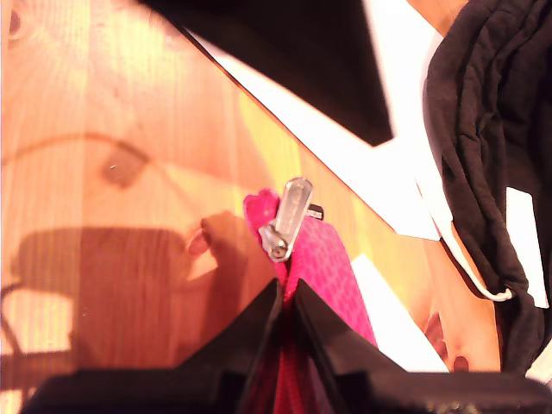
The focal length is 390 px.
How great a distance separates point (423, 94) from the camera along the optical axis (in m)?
0.350

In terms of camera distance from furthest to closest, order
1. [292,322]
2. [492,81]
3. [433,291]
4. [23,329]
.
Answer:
[492,81] → [433,291] → [23,329] → [292,322]

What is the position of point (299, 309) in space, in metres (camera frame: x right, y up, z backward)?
(0.005, -0.028, -0.108)

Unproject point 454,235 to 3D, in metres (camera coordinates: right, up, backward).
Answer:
(0.136, -0.021, -0.308)

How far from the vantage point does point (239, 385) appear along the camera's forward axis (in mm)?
67

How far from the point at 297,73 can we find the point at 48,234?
178 millimetres

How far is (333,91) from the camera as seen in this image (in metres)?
0.104

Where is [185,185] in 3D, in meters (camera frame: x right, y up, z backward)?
(-0.062, 0.015, -0.248)

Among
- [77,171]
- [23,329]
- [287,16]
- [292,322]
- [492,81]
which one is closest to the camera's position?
[287,16]

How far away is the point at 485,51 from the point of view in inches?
13.19

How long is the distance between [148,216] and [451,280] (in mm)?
221

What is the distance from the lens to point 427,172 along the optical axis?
0.320 meters

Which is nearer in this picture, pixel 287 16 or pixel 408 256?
pixel 287 16

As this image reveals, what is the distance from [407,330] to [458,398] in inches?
9.13

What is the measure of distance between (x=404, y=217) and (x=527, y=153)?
0.522 ft

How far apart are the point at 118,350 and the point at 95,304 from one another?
1.07 inches

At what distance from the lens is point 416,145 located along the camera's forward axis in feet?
1.071

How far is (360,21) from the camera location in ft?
0.299

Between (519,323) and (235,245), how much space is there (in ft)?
0.689

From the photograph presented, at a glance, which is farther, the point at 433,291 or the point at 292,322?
the point at 433,291

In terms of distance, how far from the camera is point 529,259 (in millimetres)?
321

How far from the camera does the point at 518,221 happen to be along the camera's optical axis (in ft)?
1.092
